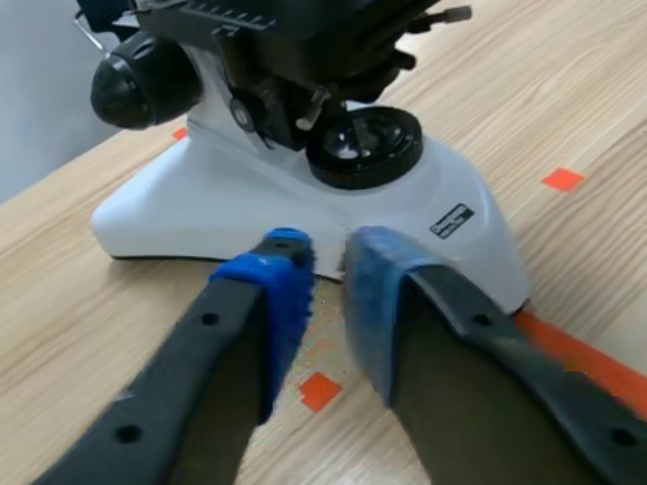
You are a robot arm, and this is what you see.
<question>Looking at this photo, is the spot at pixel [467, 79] or the microscope located at [243, 196] farther from where the picture was taken?</question>
<answer>The spot at pixel [467, 79], it's more distant.</answer>
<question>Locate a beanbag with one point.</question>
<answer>I can't tell, because I don't see any beanbag.</answer>
<question>How far back from the lens is the spot at pixel [631, 187]?</question>
<answer>The camera is 0.387m from the spot at pixel [631, 187].</answer>
<question>Where along the depth axis is the spot at pixel [47, 62], counting from the camera?</question>
<answer>About 1.317m from the camera.</answer>
